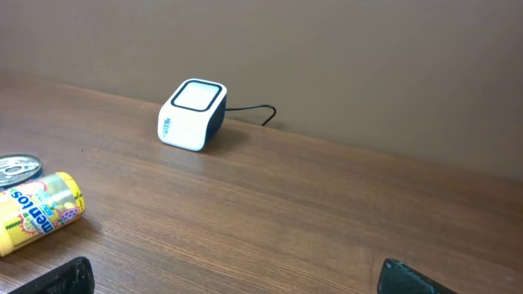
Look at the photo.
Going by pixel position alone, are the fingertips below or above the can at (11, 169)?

below

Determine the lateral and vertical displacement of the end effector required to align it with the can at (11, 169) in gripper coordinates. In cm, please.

27.4 to the left, 8.3 down

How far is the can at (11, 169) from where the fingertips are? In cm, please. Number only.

37.8

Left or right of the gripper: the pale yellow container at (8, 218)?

left

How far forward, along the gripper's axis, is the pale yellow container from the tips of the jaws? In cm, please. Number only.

15.0

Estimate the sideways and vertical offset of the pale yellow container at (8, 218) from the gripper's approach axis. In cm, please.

21.0 to the left, 8.7 down

